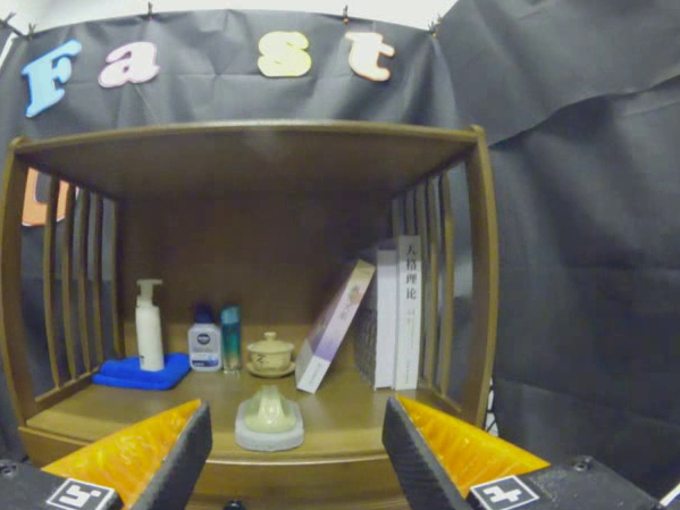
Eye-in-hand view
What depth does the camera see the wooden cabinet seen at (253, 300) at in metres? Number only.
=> 0.668
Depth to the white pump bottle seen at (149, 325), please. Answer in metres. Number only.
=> 0.557
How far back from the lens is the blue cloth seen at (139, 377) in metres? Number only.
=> 0.489
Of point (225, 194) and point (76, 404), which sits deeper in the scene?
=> point (225, 194)
